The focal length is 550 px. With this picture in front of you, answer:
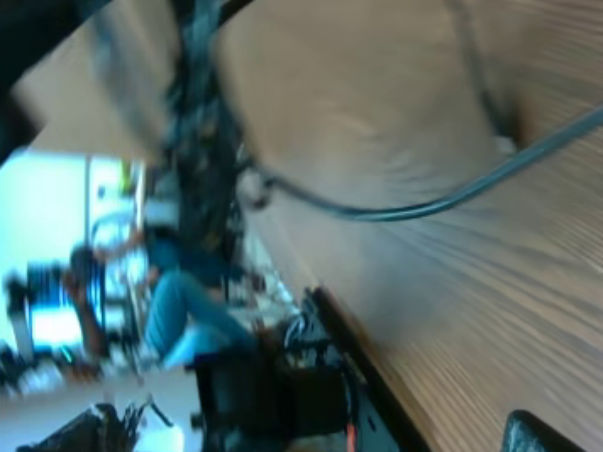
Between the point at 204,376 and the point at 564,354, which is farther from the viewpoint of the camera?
the point at 204,376

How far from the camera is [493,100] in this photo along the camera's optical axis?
36.4 centimetres

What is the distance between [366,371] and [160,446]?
0.199 meters

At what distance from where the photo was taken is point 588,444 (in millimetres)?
291

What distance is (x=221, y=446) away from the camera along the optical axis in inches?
17.21

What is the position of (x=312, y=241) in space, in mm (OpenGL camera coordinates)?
(14, -18, -661)

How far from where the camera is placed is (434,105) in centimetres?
42.9

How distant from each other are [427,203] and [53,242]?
3.437 metres

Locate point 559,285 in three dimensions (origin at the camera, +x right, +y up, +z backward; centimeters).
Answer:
(15.0, -3.4, -31.2)

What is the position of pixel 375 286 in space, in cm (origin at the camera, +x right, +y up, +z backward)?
(7.0, -5.8, -51.6)

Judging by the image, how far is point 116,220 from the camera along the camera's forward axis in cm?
373.8

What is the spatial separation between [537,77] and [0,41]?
11.24 inches

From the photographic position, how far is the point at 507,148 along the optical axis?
0.353m

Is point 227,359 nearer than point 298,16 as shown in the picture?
Yes

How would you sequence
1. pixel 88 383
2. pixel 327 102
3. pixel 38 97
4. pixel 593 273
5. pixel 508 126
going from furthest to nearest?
pixel 38 97 > pixel 327 102 > pixel 88 383 > pixel 508 126 > pixel 593 273

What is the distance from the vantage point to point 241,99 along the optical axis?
0.964 m

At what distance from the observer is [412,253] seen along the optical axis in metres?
0.456

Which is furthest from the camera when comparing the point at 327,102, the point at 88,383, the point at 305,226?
the point at 305,226

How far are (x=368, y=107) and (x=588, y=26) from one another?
0.252 m

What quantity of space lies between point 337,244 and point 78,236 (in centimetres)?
330.2

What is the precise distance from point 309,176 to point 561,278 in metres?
0.394

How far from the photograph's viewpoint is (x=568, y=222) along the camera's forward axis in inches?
12.03

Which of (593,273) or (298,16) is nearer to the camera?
(593,273)
